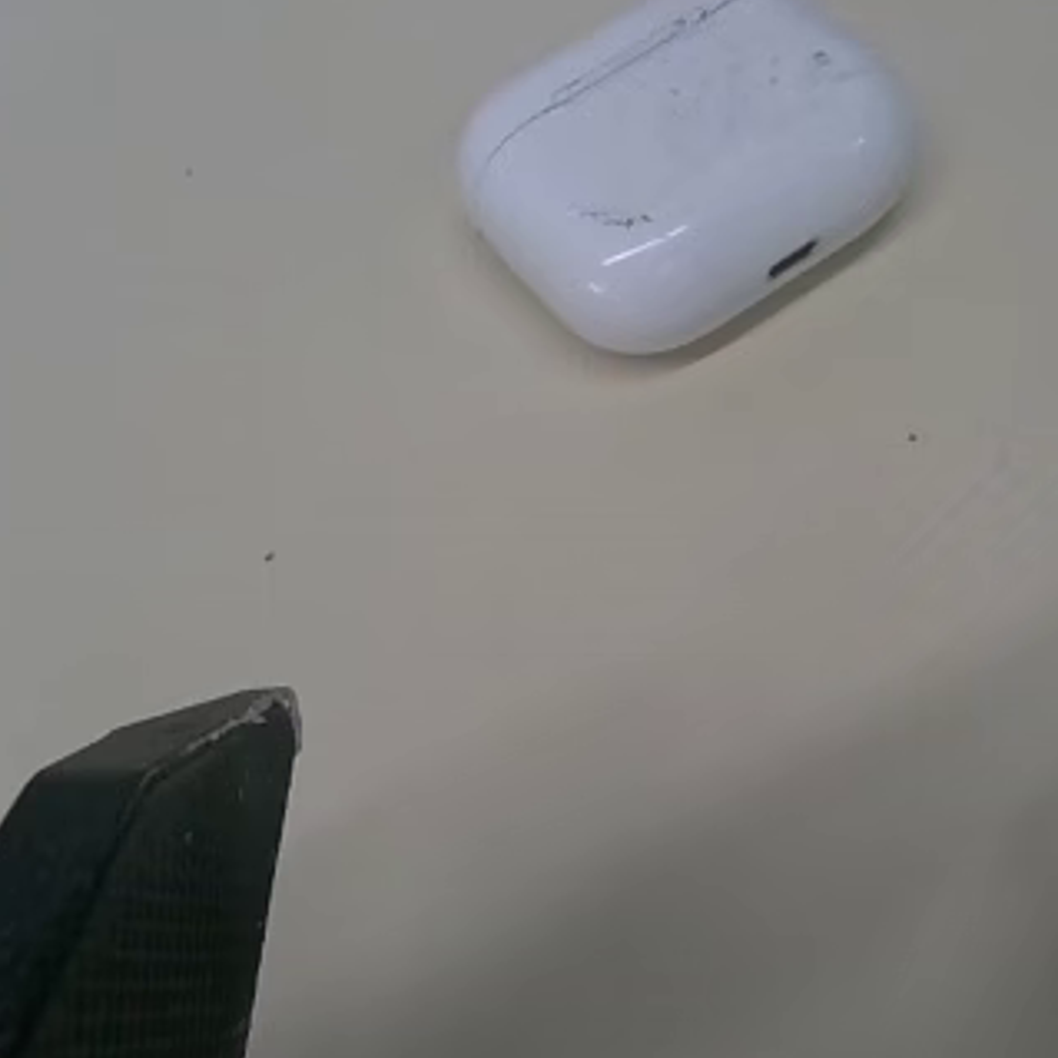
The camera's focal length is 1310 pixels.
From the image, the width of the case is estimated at 50mm.
